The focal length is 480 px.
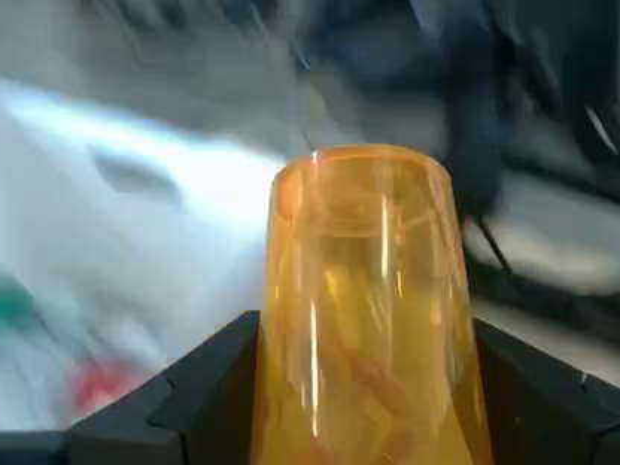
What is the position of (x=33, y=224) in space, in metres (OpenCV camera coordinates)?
(-0.252, -0.007, 0.441)

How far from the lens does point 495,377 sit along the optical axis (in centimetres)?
8.4

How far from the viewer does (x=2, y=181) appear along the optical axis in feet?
1.343

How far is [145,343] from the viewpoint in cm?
44.0

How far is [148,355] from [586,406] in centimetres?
42.2

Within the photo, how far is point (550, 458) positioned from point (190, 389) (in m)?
0.054

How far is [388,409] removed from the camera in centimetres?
7.5

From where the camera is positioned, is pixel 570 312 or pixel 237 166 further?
pixel 570 312

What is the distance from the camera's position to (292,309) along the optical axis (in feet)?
0.279

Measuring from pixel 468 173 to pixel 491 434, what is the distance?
0.437m

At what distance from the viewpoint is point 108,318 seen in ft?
1.492

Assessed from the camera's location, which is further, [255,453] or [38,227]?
[38,227]

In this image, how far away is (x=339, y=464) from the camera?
0.073m

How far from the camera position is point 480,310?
1.868 feet

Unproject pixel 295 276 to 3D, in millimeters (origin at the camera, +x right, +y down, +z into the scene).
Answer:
(-3, 8, 87)

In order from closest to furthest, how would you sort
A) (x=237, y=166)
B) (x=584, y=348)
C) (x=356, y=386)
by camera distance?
(x=356, y=386)
(x=237, y=166)
(x=584, y=348)

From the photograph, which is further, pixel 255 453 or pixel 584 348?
pixel 584 348

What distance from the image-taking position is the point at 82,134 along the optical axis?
0.372m

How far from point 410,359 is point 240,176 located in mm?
279

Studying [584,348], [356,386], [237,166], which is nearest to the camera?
[356,386]

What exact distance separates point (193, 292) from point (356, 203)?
13.99 inches

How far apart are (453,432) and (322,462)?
0.071 ft

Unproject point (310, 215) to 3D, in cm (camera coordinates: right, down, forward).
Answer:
(0.0, -0.3, 9.0)
